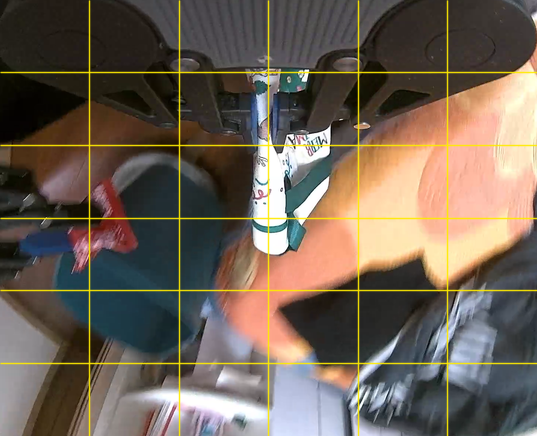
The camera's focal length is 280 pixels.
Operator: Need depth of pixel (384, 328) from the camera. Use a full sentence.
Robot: Along the camera's viewing axis, pixel (384, 328) is 34.4 cm out.
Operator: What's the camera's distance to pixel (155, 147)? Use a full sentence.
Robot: Pixel (155, 147) is at a depth of 67.2 cm.
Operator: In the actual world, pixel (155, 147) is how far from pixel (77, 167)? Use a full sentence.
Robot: The direct distance between pixel (155, 147) and pixel (77, 167) works out to 31.5 cm.
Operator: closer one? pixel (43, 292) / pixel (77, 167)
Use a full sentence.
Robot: Of pixel (43, 292) and pixel (77, 167), the one in front from the camera's view is pixel (77, 167).
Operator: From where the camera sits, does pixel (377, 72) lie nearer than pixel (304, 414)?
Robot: yes
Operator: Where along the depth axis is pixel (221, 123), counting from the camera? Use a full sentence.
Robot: Pixel (221, 123) is at a depth of 9.9 cm.
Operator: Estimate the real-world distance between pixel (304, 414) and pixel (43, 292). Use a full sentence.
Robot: From pixel (304, 414) to pixel (43, 292) it is 149.8 cm.
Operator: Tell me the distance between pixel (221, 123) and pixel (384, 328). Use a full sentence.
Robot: Pixel (221, 123) and pixel (384, 328) are 35.9 cm apart.
